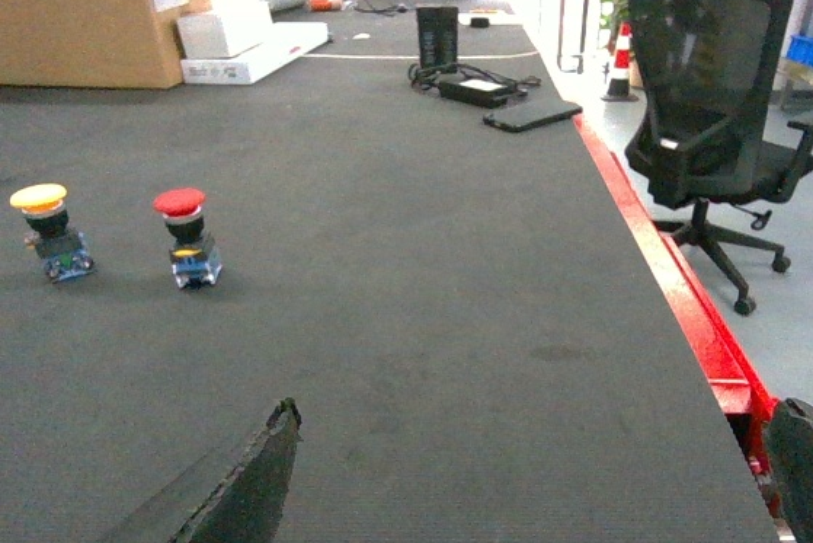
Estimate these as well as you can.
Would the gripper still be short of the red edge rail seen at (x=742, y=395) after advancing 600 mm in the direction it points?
no
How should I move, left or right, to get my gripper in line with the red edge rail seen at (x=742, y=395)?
I'd say right.
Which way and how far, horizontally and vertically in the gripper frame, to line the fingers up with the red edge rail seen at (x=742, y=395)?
Move 174 mm right and 202 mm down.
